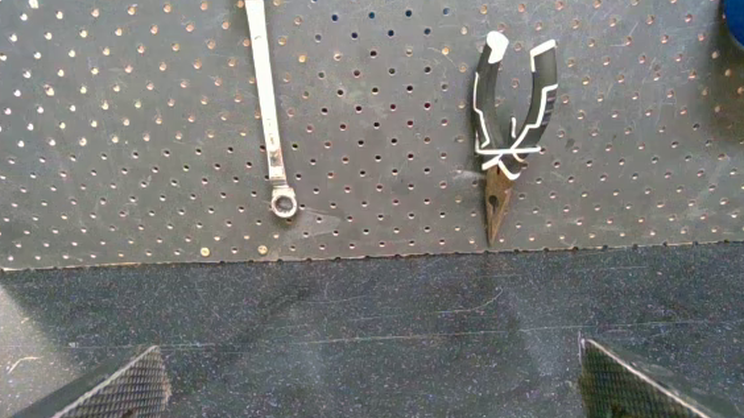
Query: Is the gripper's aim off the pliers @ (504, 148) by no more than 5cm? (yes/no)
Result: no
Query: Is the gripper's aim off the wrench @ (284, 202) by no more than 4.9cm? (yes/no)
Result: no
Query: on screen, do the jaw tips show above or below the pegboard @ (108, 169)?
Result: below
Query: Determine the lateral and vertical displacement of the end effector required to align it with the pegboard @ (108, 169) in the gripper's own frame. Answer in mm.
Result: left by 224mm and down by 51mm
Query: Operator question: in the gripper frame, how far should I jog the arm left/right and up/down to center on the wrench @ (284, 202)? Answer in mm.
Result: left by 81mm and down by 80mm
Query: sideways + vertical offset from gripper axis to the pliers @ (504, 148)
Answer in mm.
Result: right by 94mm and down by 29mm
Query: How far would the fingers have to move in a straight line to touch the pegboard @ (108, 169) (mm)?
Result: 334mm
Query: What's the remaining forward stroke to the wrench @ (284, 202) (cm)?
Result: 24.8cm
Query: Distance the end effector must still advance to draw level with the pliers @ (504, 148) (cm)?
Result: 25.1cm
